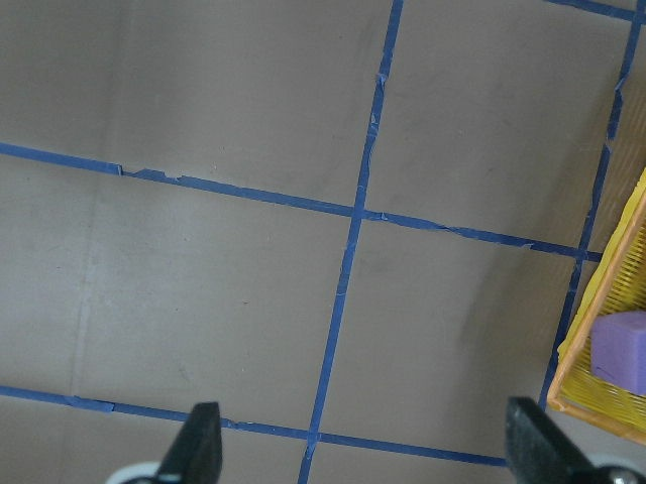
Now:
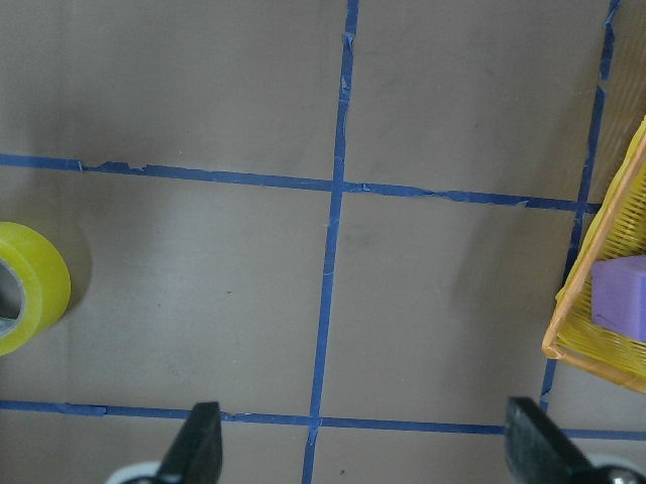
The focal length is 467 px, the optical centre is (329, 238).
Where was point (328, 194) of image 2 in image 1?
[348, 219]
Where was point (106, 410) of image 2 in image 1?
[113, 407]
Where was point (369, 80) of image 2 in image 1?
[397, 118]
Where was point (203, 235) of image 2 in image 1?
[227, 246]
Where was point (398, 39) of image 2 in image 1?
[426, 85]
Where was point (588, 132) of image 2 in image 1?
[593, 186]
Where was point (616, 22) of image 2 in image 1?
[624, 90]
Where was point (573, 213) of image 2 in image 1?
[574, 259]
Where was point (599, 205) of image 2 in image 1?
[598, 255]
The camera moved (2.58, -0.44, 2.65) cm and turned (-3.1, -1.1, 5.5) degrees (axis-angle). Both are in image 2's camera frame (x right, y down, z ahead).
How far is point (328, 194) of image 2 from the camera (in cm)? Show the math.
Match in image 1: (348, 219)
Lens distortion: small
Without the rotation = (348, 219) rotated by (3.1, 1.1, -5.5) degrees = (354, 191)
Shift in x = 354 − 328 = 26 px
Pixels from centre = 354 − 329 = 25 px
Depth = (focal length × move right − pixels from centre × move ahead) / shift = (467 × 2.58 − 25 × 2.65) / 26 = (1204.86 − 66.25) / 26 = 1138.61 / 26 = 43.8 cm
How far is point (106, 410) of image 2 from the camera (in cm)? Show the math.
Match in image 1: (113, 407)
Lens distortion: small
Without the rotation = (113, 407) rotated by (3.1, 1.1, -5.5) degrees = (143, 397)
Shift in x = 143 − 106 = 37 px
Pixels from centre = 143 − 329 = -186 px
Depth = (focal length × move right − pixels from centre × move ahead) / shift = (467 × 2.58 − (-186) × 2.65) / 37 = (1204.86 − (-492.9)) / 37 = 1697.76 / 37 = 45.9 cm
